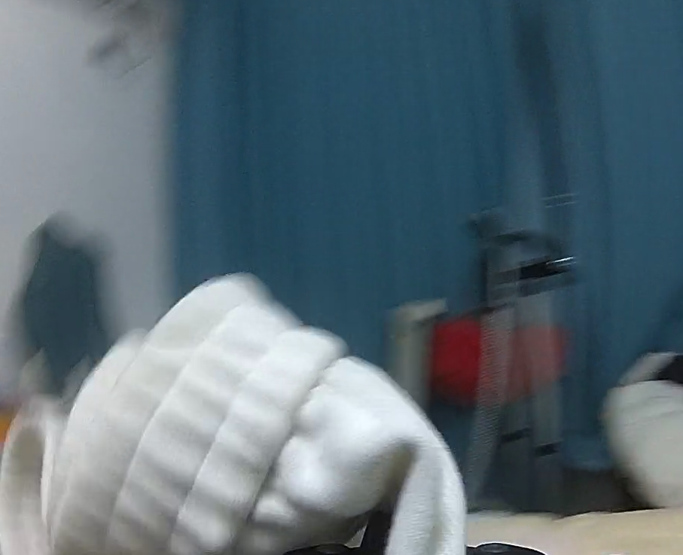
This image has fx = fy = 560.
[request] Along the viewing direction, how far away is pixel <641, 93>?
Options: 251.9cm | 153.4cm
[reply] 153.4cm
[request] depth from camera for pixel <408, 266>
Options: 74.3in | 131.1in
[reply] 74.3in
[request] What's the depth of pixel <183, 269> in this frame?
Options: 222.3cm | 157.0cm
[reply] 222.3cm
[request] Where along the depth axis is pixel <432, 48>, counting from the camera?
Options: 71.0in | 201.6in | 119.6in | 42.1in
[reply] 71.0in
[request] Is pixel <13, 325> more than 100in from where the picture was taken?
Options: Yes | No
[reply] No
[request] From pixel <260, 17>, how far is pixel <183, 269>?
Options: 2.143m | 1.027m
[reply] 1.027m
